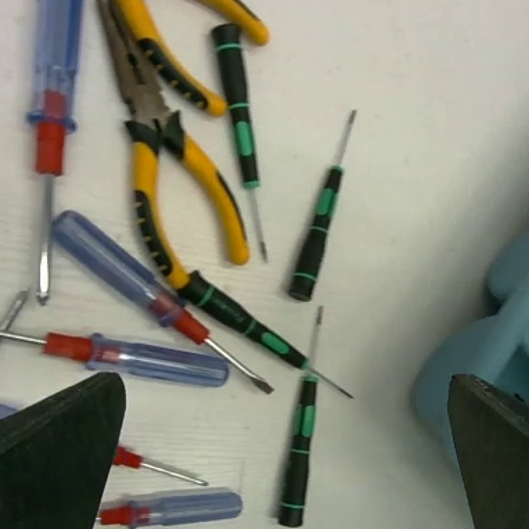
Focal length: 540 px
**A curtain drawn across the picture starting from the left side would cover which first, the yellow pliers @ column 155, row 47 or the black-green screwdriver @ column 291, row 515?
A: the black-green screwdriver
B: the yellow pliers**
B

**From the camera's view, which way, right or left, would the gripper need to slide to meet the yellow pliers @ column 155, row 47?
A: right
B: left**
B

